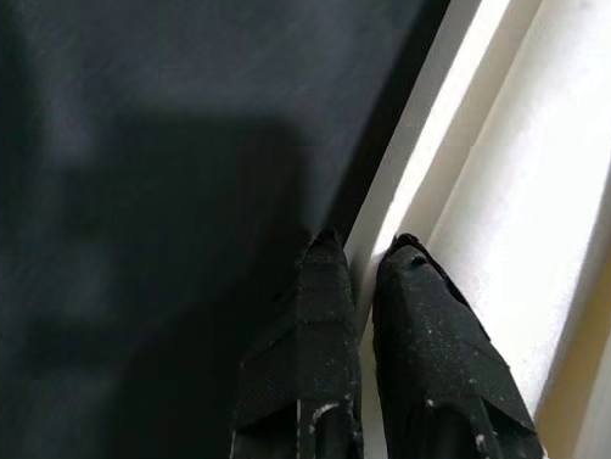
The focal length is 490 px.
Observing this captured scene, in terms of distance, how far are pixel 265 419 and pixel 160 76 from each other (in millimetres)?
98

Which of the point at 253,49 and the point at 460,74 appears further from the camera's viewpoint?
the point at 253,49

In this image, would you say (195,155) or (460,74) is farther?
(195,155)

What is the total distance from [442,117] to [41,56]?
3.97 inches

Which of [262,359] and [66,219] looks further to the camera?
[66,219]

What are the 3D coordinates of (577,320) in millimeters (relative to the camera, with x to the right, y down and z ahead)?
(56, 19, 102)

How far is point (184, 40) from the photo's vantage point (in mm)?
129

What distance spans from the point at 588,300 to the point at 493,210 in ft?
0.087

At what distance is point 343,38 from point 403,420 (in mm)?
103

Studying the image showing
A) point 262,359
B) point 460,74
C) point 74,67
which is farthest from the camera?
point 74,67

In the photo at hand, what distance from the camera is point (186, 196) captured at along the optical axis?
13.1cm

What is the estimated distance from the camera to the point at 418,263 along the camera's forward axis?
84 mm

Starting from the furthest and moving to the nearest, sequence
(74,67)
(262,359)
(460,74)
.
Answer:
(74,67), (460,74), (262,359)

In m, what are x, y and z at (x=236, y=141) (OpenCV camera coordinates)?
(-0.018, -0.023, 0.132)

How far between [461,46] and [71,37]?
9.7 centimetres

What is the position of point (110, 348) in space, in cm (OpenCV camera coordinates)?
(-4.9, 3.0, 12.8)

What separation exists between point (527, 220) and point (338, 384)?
64mm

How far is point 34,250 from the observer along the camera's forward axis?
0.415 ft

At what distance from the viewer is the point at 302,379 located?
0.206ft

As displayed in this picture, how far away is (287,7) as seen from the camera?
132mm

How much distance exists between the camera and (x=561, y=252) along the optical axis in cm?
10.4

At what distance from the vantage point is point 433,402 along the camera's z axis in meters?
0.062

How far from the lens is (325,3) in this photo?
0.437ft
